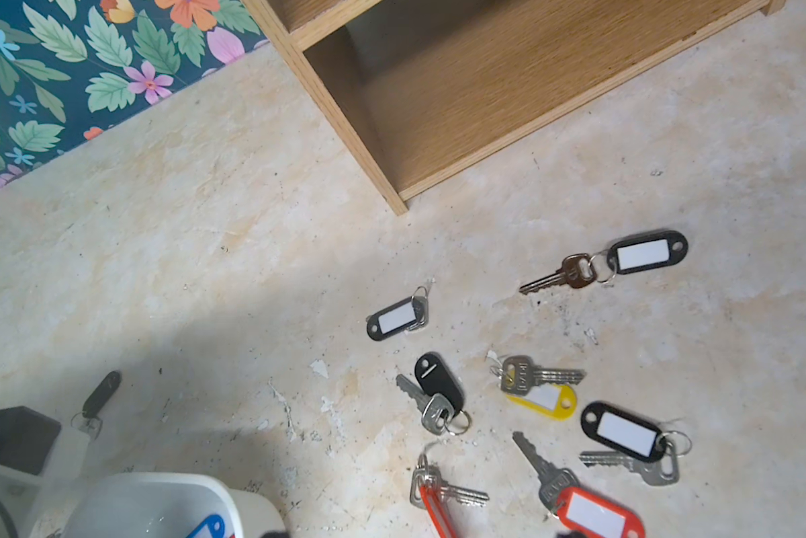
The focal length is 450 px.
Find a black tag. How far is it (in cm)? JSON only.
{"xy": [434, 378], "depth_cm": 32.6}
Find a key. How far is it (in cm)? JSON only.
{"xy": [577, 274], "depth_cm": 31.6}
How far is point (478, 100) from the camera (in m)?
0.385
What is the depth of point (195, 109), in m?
0.570
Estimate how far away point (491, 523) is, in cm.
28.2
